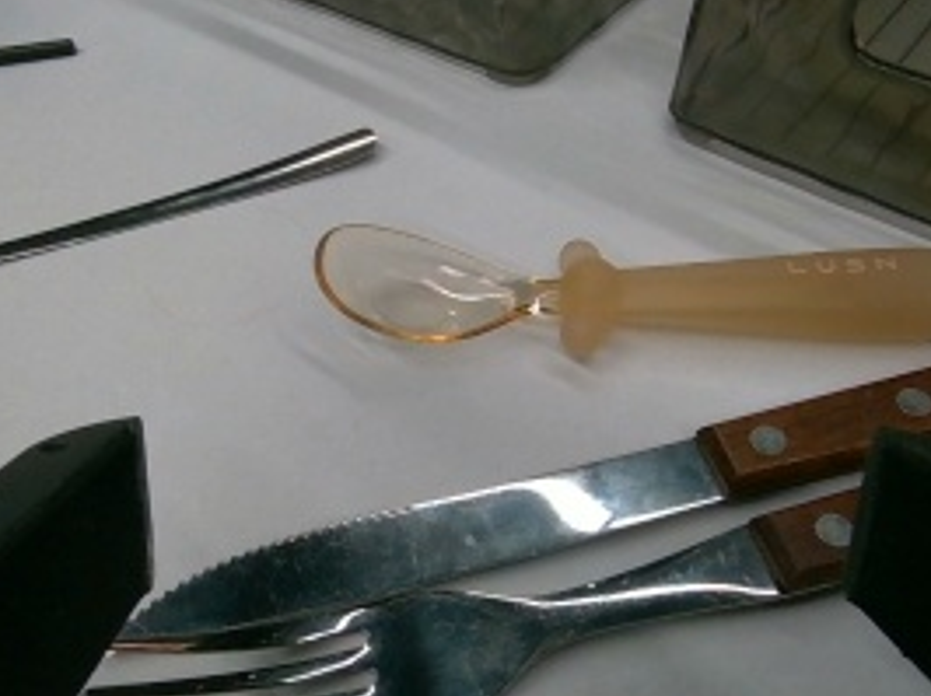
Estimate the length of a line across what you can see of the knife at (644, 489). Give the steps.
Actual size: about 1.3 cm
Edge pixels: (634, 452), (652, 520)
Size in pixels = sqrt((652 - 634)^2 + (520 - 452)^2) = 70 px
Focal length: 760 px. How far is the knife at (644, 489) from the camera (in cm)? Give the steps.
Depth = focal length * actual size / size in pixels = 760 * 1.3 / 70 = 14.1 cm
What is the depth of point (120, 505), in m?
0.079
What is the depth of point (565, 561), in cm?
12.8
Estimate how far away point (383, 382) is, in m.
0.153
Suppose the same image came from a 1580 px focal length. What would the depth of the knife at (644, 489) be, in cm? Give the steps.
Depth = focal length * actual size / size in pixels = 1580 * 1.3 / 70 = 29.3 cm
